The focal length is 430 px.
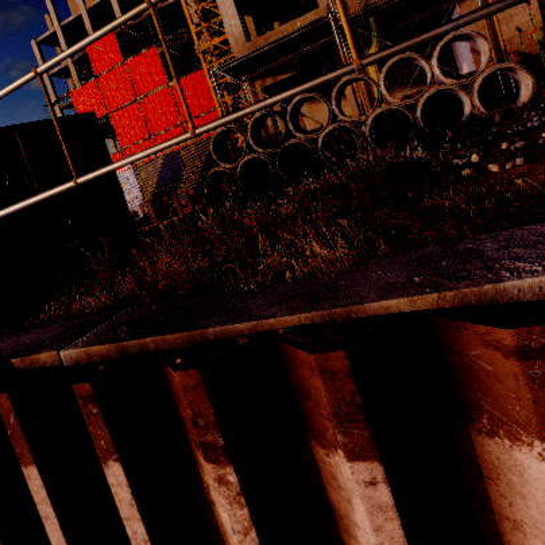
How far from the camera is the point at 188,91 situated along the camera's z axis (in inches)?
1549

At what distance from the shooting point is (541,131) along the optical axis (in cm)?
562

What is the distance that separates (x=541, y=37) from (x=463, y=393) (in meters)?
16.4

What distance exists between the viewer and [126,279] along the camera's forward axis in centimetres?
354

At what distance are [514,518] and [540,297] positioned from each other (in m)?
0.64

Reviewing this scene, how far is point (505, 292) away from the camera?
56.0 inches

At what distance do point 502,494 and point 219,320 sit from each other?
3.56 feet

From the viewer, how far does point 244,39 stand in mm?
15912

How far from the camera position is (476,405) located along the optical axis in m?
1.37

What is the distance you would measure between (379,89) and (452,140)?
9.46 feet

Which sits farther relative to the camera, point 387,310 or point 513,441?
point 387,310

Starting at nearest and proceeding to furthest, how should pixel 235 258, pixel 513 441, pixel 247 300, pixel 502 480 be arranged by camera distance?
pixel 513 441 < pixel 502 480 < pixel 247 300 < pixel 235 258

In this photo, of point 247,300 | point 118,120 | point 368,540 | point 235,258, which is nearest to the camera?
point 368,540

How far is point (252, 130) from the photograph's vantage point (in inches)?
493

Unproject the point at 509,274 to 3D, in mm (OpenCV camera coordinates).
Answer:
(715, -7, 1464)

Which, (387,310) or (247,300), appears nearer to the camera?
(387,310)

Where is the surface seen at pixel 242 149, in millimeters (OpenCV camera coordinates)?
(-1443, -5535, 18631)

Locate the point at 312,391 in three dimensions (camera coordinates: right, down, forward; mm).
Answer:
(110, 366, 1441)

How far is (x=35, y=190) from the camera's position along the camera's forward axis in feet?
11.8

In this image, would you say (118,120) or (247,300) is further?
(118,120)

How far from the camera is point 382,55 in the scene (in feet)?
4.32

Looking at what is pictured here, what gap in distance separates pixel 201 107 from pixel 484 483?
138 ft

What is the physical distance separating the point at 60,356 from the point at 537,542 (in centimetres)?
204
